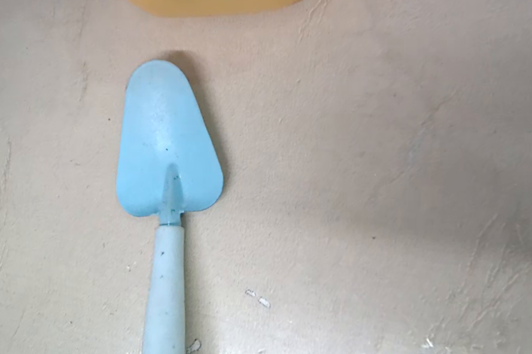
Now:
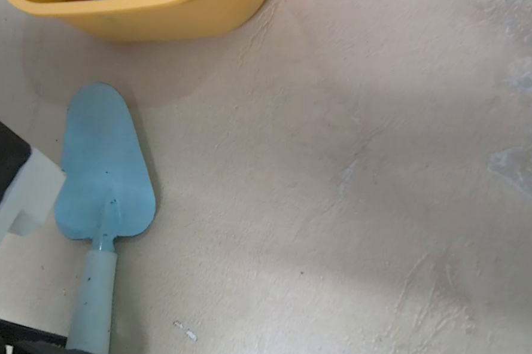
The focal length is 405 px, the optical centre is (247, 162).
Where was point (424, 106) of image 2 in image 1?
[490, 75]
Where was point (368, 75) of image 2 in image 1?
[433, 45]
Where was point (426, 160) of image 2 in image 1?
[494, 126]
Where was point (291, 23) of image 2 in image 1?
out of view
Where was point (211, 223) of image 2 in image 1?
[279, 194]
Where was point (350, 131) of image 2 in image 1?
[417, 100]
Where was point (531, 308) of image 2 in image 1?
out of view
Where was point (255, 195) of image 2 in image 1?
[323, 166]
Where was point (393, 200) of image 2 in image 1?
[462, 165]
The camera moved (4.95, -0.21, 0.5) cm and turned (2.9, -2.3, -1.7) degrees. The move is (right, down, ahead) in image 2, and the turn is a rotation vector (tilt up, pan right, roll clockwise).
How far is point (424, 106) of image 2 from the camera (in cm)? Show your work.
Same point in image 1: (490, 75)
Lens distortion: small
Corrected for the turn = (490, 75) rotated by (-2.9, 2.3, 1.7) degrees = (513, 102)
Shift in x = 513 - 424 = 89 px
Pixels from centre = 513 - 247 = 266 px
Depth = (focal length * move right - pixels from centre * move ahead) / shift = (405 * 4.95 - 266 * 0.5) / 89 = (2004.75 - 133) / 89 = 1871.75 / 89 = 21.0 cm
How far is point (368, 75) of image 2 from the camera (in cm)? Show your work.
Same point in image 1: (433, 45)
Lens distortion: small, but non-square pixels can throw off triangulation
Depth ~ 22.1 cm
